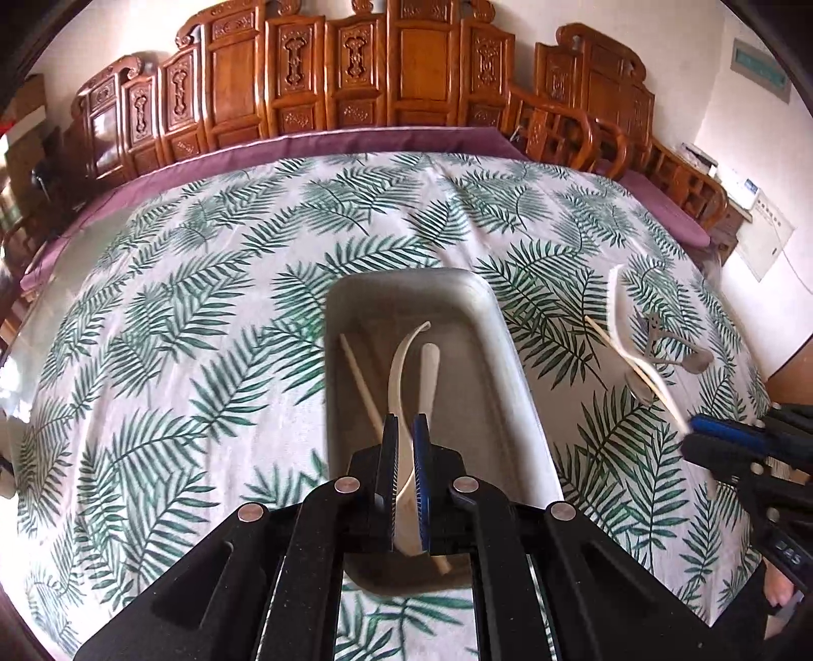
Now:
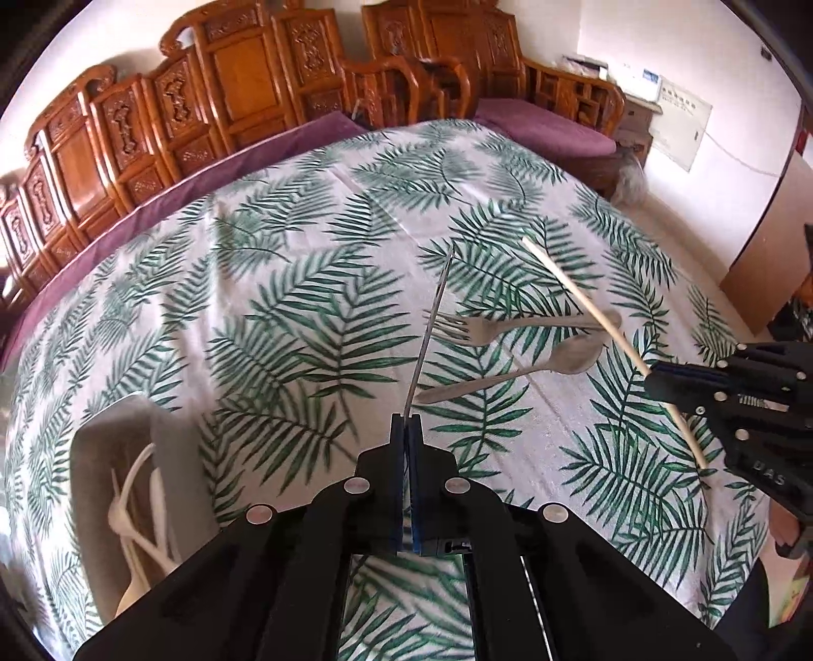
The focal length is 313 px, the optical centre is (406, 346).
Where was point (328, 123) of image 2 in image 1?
[488, 136]
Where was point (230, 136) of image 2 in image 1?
[395, 109]
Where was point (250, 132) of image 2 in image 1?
[413, 114]
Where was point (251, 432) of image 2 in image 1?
[527, 341]
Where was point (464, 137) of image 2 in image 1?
[621, 199]
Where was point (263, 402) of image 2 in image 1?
[535, 324]
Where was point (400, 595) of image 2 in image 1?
[620, 473]
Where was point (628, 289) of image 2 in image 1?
[717, 343]
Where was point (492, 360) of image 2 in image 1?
[658, 350]
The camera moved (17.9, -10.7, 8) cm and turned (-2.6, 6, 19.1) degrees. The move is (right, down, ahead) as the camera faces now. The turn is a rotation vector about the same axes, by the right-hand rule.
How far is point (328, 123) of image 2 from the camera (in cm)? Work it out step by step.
Match in image 1: (488, 136)
Lens distortion: too large to triangulate
Depth ≈ 78.6 cm
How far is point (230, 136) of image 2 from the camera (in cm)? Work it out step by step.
Match in image 1: (395, 109)
Lens distortion: too large to triangulate
Depth ≈ 75.2 cm
